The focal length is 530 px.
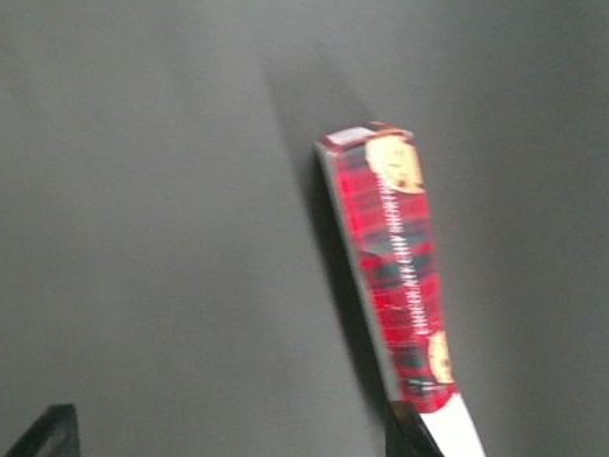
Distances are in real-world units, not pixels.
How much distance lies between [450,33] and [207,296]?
0.200 meters

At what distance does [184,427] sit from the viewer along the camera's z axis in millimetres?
320

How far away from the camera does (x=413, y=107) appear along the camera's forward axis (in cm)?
30.2

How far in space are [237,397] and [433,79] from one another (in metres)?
0.218

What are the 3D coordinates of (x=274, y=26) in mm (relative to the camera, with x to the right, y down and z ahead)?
(-16, -106, 278)

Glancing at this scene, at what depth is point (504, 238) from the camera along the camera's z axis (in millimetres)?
329

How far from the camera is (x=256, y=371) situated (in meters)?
0.318

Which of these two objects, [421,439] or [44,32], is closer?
[421,439]

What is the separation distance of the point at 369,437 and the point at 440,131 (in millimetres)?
195

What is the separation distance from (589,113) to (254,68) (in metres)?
0.196

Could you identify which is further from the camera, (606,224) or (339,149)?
(606,224)

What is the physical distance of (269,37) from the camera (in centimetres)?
27.9

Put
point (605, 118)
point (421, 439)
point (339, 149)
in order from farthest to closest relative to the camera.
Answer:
point (605, 118) → point (339, 149) → point (421, 439)

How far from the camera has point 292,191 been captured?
29.8 cm

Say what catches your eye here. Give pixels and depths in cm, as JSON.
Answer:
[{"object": "red cookie box", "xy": [394, 270], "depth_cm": 26.8}]

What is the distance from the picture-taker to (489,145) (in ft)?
1.030

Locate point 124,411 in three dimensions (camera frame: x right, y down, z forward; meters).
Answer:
(-0.110, 0.111, 0.313)

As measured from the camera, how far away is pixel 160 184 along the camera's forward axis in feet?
0.940
